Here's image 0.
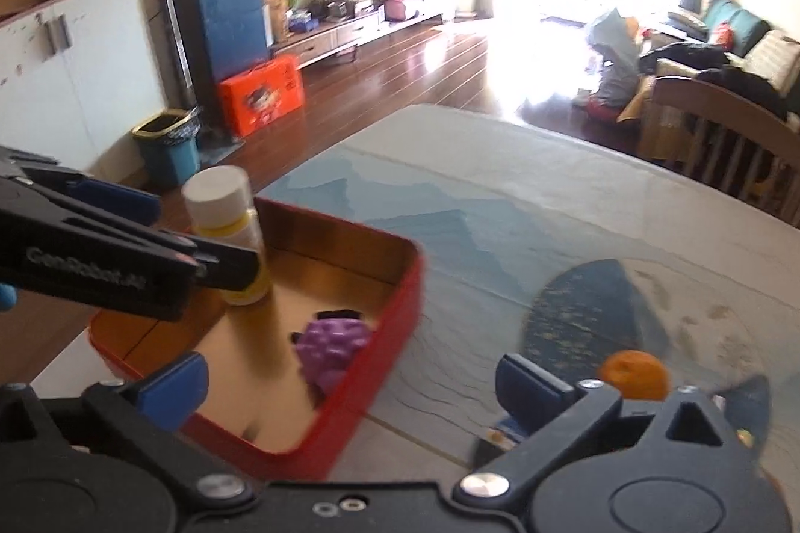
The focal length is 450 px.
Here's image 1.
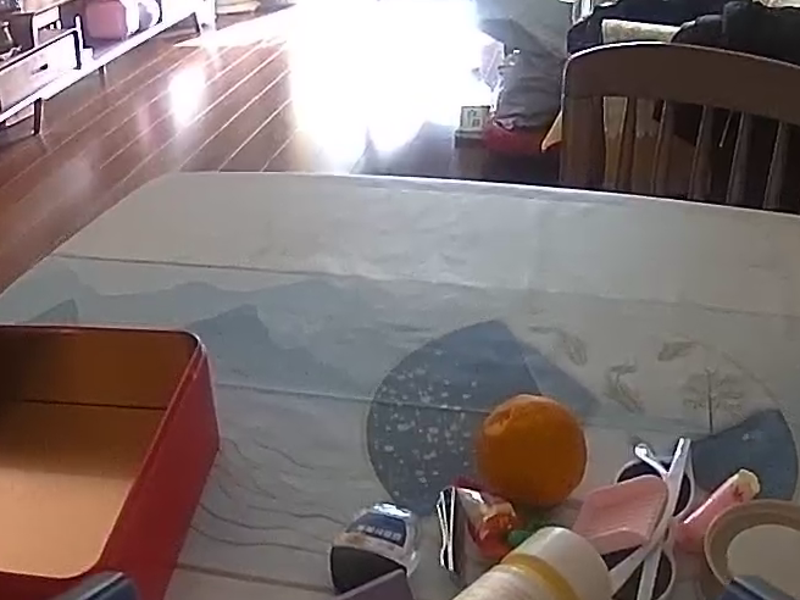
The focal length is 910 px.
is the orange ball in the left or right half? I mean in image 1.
right

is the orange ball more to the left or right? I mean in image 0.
right

